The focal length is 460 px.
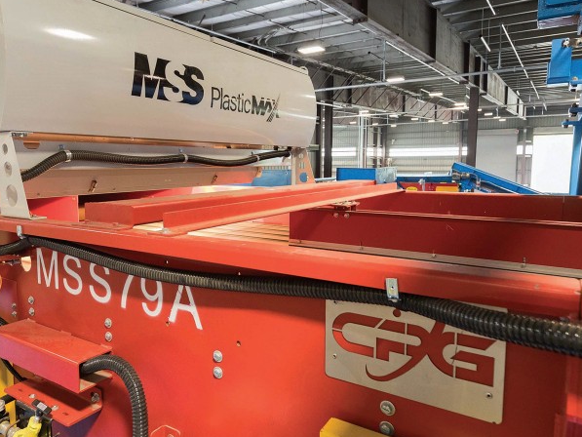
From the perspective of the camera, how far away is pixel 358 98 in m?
15.5

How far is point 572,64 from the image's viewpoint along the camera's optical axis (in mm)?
4480

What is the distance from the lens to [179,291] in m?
1.52

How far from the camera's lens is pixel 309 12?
8415 mm

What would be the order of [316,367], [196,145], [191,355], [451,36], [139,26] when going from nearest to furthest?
[316,367] < [191,355] < [139,26] < [196,145] < [451,36]

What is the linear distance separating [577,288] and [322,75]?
40.8 ft

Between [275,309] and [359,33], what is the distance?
31.8ft

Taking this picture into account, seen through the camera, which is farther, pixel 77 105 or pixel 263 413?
pixel 77 105

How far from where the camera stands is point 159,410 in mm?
1622

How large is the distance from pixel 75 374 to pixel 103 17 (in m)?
1.52

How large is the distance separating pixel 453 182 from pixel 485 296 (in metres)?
7.58

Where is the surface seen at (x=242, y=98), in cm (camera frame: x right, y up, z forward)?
(-32, 75, 289)

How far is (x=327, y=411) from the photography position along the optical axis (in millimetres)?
1285

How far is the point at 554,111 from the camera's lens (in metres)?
23.8

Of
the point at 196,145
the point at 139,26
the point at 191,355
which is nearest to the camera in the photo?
the point at 191,355

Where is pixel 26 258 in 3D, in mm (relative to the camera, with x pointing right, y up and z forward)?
(-1205, -183, 1944)

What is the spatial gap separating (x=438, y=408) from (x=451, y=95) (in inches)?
789

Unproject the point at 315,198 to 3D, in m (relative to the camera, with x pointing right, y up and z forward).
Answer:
(0.09, 0.09, 2.07)

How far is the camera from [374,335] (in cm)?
120

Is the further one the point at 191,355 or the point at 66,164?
the point at 66,164

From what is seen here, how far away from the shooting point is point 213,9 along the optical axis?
26.2ft

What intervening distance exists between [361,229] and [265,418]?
0.67 metres

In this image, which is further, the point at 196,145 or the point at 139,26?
the point at 196,145
